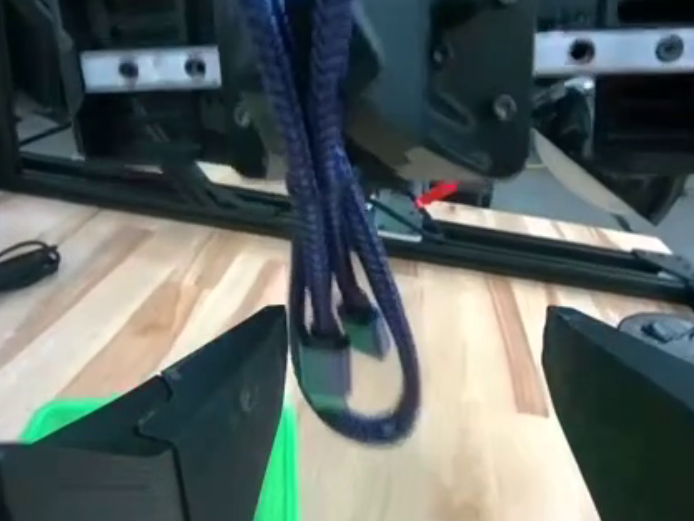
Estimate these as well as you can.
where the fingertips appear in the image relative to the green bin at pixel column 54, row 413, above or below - above
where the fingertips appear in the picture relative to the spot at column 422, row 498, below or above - above
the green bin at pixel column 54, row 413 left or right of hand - left
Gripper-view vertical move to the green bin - down
